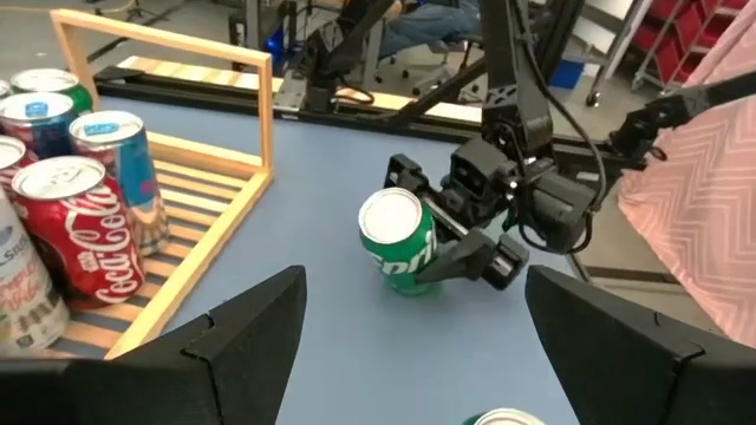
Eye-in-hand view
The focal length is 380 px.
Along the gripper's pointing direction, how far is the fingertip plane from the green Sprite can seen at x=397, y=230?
Still 211 millimeters.

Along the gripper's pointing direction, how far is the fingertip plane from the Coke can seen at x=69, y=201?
Still 159 millimeters.

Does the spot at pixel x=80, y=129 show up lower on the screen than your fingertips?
No.

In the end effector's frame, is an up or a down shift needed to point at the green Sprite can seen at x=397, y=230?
It's down in the gripper's frame.

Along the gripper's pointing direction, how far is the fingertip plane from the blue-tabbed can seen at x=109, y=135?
Still 220 millimeters.

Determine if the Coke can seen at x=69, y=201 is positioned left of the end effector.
Yes.

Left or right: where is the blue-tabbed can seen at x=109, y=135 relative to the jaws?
Easy: left.

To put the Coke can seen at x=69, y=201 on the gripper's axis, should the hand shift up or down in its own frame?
You'd move down.

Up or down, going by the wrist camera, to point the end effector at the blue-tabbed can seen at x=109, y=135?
The gripper should go up.

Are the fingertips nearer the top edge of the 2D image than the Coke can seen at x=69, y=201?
No.

